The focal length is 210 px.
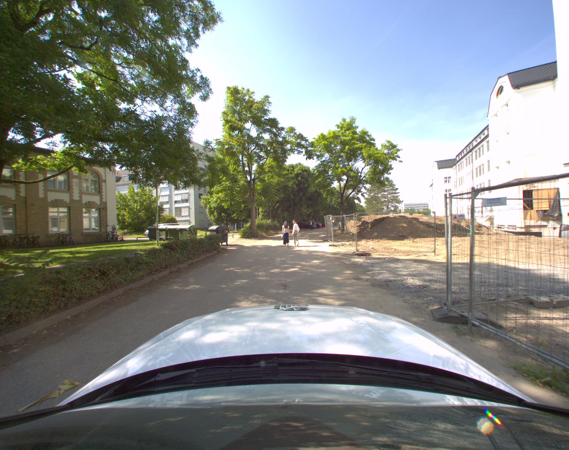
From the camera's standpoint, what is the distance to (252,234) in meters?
21.0

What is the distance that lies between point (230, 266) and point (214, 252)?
369 centimetres

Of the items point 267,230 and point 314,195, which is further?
point 314,195

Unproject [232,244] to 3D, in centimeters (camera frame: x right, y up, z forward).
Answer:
(-432, -153, 1638)

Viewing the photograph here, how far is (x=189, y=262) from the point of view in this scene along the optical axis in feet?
26.3

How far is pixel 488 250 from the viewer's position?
10122 mm

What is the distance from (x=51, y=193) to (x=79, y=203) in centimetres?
184

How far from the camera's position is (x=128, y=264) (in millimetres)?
5154

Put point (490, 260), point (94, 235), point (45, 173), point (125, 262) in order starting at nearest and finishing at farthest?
point (125, 262), point (490, 260), point (45, 173), point (94, 235)

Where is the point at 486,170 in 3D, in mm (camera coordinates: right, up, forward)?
(40256, 10605, 43273)

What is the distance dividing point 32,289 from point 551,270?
12.0 meters

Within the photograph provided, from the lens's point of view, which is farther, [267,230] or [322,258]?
[267,230]

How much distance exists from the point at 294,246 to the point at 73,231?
19820mm

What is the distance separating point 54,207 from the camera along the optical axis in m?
17.8

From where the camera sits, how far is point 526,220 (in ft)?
86.4

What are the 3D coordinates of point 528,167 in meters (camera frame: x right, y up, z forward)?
(29.30, 6.70, 25.97)

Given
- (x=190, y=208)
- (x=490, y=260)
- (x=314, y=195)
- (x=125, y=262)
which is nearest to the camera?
(x=125, y=262)

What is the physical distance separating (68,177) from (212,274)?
2126 centimetres

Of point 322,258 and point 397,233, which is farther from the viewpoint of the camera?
point 397,233

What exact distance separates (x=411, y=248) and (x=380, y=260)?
12.1 feet

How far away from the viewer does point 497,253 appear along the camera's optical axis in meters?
9.40

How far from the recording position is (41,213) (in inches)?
667

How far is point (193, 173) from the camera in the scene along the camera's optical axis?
29.8ft
